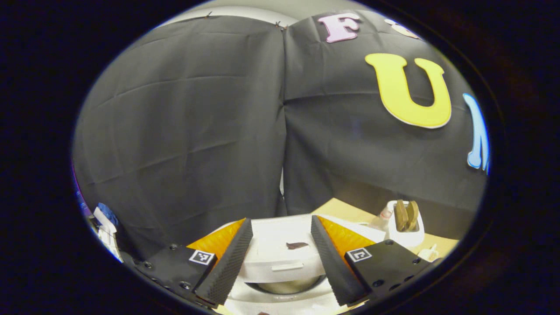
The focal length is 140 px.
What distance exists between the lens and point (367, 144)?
1.431ft

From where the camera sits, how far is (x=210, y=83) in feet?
1.472

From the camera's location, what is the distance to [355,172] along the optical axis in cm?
50.5

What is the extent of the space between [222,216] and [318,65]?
0.934 metres

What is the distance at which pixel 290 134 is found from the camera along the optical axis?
0.733 meters

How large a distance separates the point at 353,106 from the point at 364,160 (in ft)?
0.776

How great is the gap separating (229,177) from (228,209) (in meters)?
0.191

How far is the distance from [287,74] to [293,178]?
2.192 ft

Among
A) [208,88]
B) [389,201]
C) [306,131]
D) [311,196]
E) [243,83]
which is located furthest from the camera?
[311,196]

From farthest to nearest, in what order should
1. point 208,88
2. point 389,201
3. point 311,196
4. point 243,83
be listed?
point 311,196
point 243,83
point 208,88
point 389,201

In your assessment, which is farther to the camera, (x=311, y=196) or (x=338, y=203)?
(x=311, y=196)

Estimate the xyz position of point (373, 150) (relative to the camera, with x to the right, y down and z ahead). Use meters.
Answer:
(0.341, -0.044, 0.422)

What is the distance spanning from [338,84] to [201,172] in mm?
701

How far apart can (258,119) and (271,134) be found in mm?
100

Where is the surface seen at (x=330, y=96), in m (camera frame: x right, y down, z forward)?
(0.209, -0.301, 0.490)

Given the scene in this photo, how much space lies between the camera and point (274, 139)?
644 mm

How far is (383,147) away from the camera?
389 millimetres

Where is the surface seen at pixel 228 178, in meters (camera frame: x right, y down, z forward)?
(-0.228, 0.089, 0.589)

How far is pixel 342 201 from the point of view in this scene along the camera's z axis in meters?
0.581

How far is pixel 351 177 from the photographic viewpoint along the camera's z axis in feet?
1.723

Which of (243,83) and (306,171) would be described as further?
(306,171)

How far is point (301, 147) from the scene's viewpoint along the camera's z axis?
702 millimetres

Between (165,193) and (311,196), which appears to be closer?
(165,193)
